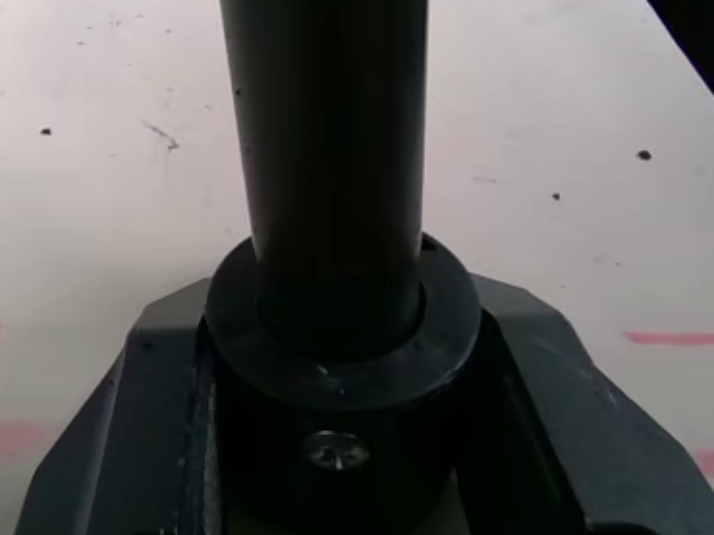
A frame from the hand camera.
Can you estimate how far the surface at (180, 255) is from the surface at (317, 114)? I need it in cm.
5.9

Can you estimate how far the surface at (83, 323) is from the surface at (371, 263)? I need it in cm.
5.3

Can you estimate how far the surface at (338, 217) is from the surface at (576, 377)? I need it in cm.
2.7

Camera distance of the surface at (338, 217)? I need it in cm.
6.6

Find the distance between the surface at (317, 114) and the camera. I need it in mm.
60

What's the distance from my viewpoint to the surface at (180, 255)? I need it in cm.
11.3

